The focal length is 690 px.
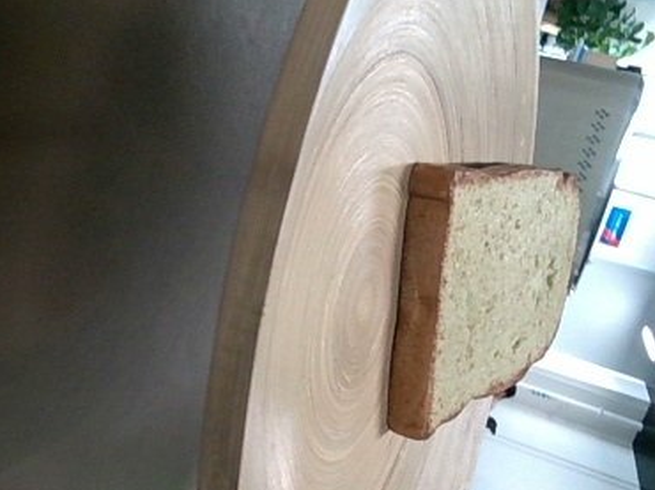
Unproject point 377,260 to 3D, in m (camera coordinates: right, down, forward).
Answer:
(0.015, 0.005, 0.211)

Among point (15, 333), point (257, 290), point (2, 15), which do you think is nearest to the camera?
point (257, 290)

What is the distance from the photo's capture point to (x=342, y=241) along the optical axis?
7.27 inches

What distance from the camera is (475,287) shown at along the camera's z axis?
0.24m

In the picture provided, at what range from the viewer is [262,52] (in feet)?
0.96

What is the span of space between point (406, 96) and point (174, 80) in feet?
0.26

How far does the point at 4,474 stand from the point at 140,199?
0.10 metres

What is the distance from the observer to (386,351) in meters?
0.23

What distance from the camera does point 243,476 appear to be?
113mm

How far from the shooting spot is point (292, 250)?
0.15 m

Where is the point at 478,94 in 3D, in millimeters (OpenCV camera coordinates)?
(54, -54, 260)

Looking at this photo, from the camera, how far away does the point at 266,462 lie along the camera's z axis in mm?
157

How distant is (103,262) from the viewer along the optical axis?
0.22 metres

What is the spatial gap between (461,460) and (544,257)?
0.11 m

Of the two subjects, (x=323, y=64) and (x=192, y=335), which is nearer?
(x=323, y=64)

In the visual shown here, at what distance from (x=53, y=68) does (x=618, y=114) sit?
26.58 inches

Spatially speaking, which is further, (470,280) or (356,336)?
(470,280)

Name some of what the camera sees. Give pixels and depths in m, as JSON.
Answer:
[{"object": "bread", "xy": [496, 298], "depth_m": 0.255}, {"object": "plate", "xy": [354, 393], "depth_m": 0.208}]
